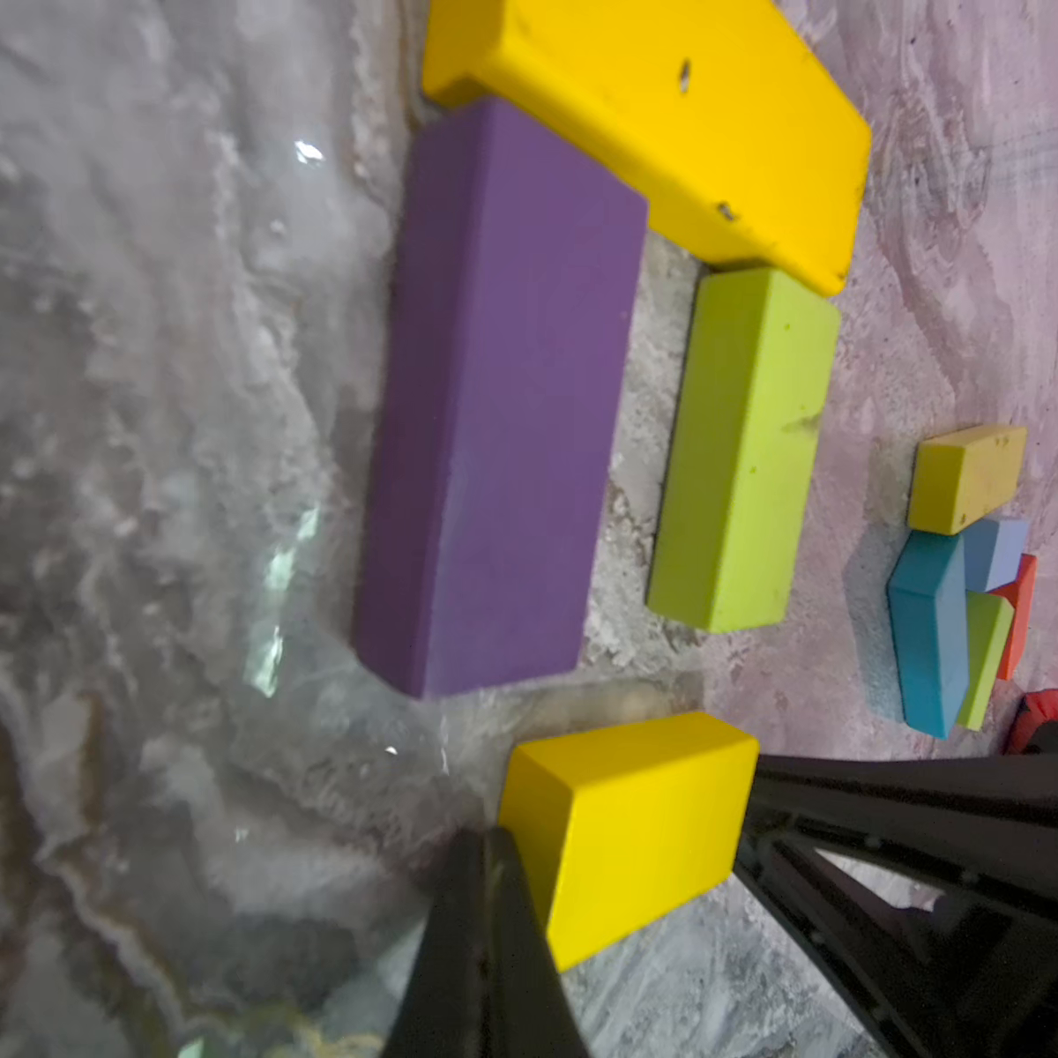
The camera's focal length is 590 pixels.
The width across the purple block at <522, 222> works out to 3 cm.
From the lens, the purple block at <522, 222> is about 6 cm away.
Between the long yellow block at <693, 93> and the lime green block at <763, 328>, the one closer to the camera is the long yellow block.
